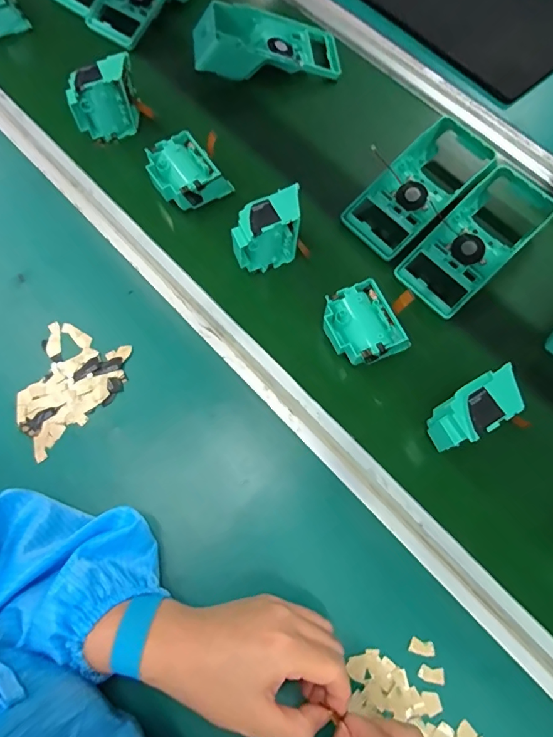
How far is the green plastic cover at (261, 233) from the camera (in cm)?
47.0
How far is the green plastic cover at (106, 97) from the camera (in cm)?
52.3
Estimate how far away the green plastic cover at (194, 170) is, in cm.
51.4
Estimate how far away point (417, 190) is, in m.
0.489
